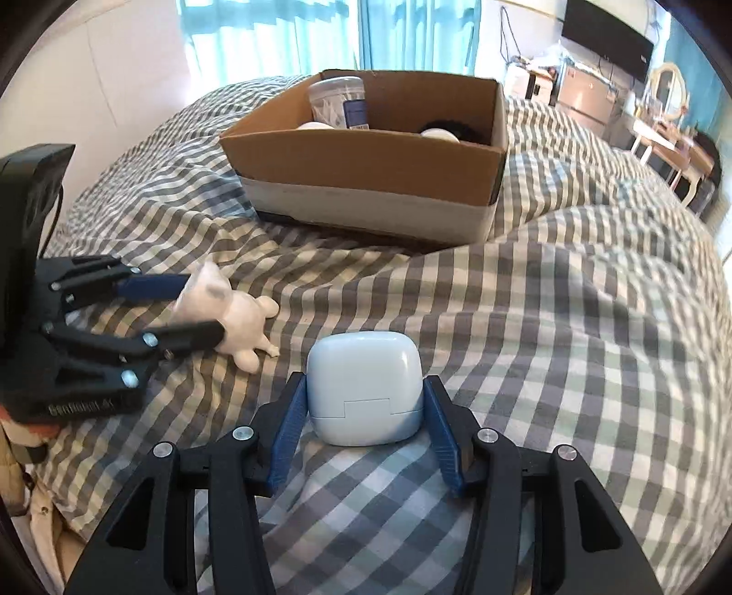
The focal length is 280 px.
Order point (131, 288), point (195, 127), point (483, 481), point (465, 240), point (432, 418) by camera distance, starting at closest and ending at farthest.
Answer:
point (483, 481)
point (432, 418)
point (131, 288)
point (465, 240)
point (195, 127)

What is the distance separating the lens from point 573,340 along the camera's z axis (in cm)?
11.9

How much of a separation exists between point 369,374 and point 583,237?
232mm

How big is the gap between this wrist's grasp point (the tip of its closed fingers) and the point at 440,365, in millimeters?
47

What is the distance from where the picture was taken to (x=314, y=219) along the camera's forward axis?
8.95 inches

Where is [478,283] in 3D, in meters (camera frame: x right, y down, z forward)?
(0.069, -0.015, 0.164)

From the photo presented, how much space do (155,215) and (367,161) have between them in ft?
0.631

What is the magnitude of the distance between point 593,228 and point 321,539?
0.304 m

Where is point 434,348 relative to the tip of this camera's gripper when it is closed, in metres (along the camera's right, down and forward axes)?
(0.038, -0.013, 0.029)

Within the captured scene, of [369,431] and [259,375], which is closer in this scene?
[369,431]

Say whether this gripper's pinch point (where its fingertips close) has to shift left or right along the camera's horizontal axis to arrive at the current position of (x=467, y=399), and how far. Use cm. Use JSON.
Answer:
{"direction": "right", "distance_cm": 4.3}

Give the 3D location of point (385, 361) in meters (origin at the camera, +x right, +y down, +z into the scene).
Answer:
(0.008, 0.021, 0.110)

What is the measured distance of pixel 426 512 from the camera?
0.075m

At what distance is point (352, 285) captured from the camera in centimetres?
18.1

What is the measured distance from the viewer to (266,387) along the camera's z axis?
17.4cm

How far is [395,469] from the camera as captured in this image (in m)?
0.094

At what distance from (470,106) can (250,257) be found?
28.0cm

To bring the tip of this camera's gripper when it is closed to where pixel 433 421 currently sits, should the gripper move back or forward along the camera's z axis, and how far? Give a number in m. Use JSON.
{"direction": "back", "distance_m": 0.035}

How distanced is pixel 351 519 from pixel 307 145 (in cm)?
20.4

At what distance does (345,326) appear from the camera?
18.4cm

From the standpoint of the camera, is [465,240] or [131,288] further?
[465,240]

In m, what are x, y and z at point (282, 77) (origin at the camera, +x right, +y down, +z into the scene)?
(-0.239, -0.655, 0.576)

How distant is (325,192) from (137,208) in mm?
186

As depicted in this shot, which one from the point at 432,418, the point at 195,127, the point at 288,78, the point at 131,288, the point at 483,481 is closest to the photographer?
the point at 483,481

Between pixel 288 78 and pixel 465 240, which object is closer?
pixel 465 240

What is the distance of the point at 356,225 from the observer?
220 mm

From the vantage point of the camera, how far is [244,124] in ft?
0.657
